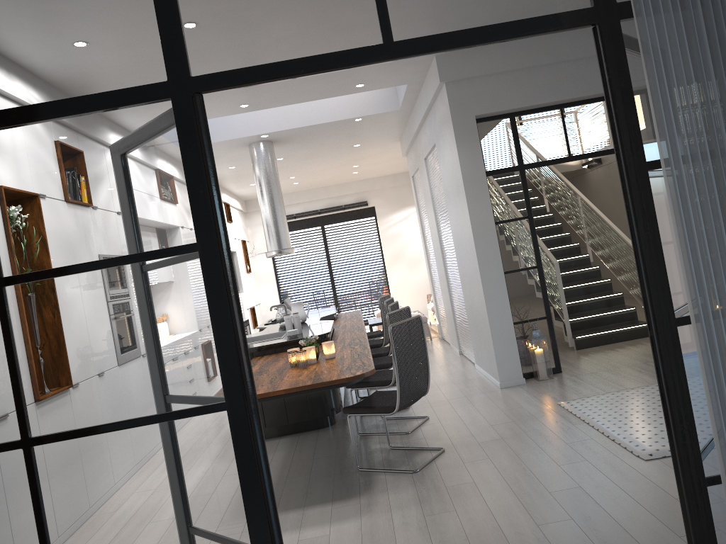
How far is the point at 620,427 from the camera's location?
14.3 ft

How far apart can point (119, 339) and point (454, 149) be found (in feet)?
16.0

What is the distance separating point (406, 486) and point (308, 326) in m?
3.07

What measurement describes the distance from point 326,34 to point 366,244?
12.8 m

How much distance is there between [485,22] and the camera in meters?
2.03

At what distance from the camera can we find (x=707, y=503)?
201 cm

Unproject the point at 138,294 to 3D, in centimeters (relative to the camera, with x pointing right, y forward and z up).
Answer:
(-71, 200, -12)

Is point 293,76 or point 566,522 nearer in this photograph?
point 293,76

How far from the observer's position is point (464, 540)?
316 cm

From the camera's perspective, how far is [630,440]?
13.3 feet

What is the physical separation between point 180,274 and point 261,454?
624mm

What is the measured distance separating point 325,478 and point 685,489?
9.54ft

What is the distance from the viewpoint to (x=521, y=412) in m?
5.23

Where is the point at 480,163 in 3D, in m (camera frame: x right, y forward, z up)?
(1.16, 6.23, 0.91)

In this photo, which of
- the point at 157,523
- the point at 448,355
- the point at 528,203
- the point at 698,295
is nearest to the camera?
the point at 698,295

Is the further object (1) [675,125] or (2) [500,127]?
(2) [500,127]

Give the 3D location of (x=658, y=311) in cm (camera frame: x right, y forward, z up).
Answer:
(95, 202, -18)

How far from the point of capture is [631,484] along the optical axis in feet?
11.4

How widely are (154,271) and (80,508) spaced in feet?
2.56

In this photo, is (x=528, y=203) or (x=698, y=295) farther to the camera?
(x=528, y=203)

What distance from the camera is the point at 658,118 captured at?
178 cm

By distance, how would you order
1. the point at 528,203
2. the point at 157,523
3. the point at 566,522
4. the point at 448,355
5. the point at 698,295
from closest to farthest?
the point at 698,295
the point at 157,523
the point at 566,522
the point at 528,203
the point at 448,355

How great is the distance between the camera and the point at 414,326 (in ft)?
14.9
